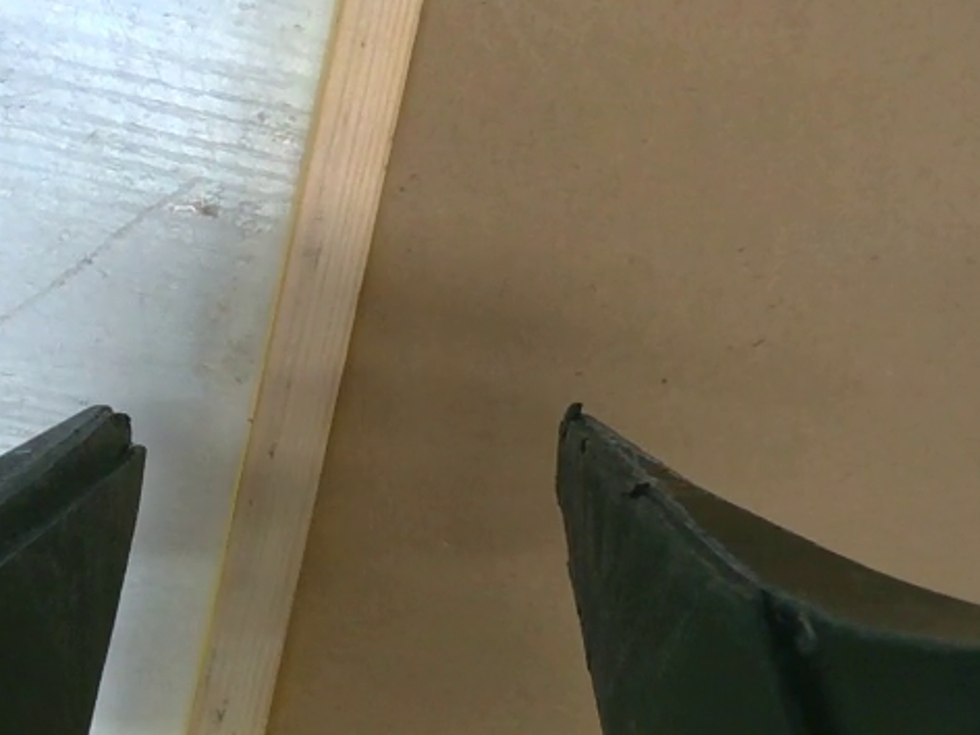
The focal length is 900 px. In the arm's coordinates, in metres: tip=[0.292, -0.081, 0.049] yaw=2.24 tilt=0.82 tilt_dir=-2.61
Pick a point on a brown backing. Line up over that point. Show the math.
Brown backing: pixel (821, 210)
Spot straight below the gripper: (323, 393)
Error right in the picture ≈ 0.106 m
Error up in the picture ≈ 0.039 m
Picture right, in the arm's axes = (cos(yaw), sin(yaw)) = (cos(2.24), sin(2.24)) = (-0.620, 0.784)
Picture up, in the arm's axes = (-sin(yaw), cos(yaw)) = (-0.784, -0.620)
Move = error right × picture right + error up × picture up = 0.106 × (-0.620, 0.784) + 0.039 × (-0.784, -0.620) = (-0.096, 0.059) m
Goal = tip + move = (0.292, -0.081) + (-0.096, 0.059) = (0.196, -0.022) m
Distance to move = √((-0.096)² + 0.059²) = 0.113 m
Lined up already (within 0.02 m)? 0.113 ≥ 0.02, so no
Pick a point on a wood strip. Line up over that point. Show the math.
Wood strip: pixel (264, 580)
Spot straight below the gripper: (323, 393)
Error right in the picture ≈ -0.012 m
Error up in the picture ≈ -0.040 m
Picture right, in the arm's axes = (cos(yaw), sin(yaw)) = (cos(2.24), sin(2.24)) = (-0.620, 0.784)
Picture up, in the arm's axes = (-sin(yaw), cos(yaw)) = (-0.784, -0.620)
Move = error right × picture right + error up × picture up = -0.012 × (-0.620, 0.784) + (-0.040) × (-0.784, -0.620) = (0.039, 0.015) m
Goal = tip + move = (0.292, -0.081) + (0.039, 0.015) = (0.331, -0.066) m
Distance to move = √(0.039² + 0.015²) = 0.042 m
Lined up already (within 0.02 m)? 0.042 ≥ 0.02, so no
